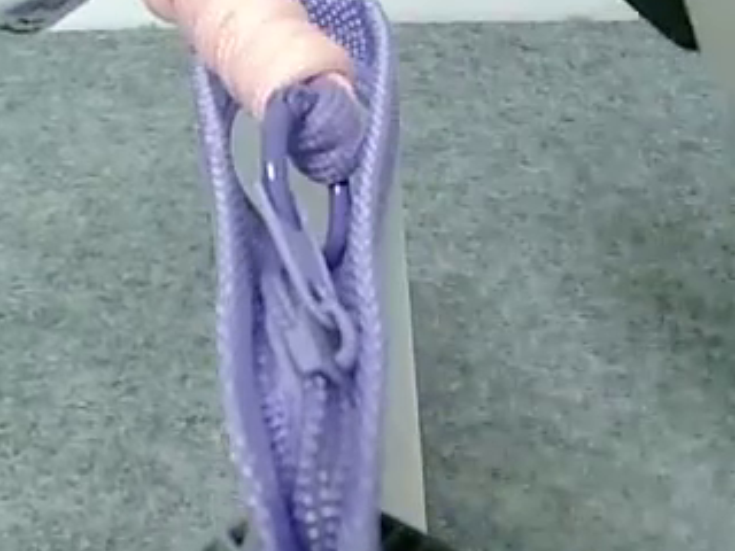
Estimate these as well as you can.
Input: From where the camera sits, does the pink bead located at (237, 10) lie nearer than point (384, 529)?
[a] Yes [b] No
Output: b
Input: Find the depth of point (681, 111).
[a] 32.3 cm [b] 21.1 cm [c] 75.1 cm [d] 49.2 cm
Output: d
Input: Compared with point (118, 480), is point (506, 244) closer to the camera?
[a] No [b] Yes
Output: a
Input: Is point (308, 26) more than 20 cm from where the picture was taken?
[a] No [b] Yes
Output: a
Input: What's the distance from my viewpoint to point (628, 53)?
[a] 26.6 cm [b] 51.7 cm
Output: b
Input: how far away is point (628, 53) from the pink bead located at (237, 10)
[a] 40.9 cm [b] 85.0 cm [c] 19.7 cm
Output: a
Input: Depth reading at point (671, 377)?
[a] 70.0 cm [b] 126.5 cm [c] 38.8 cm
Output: c
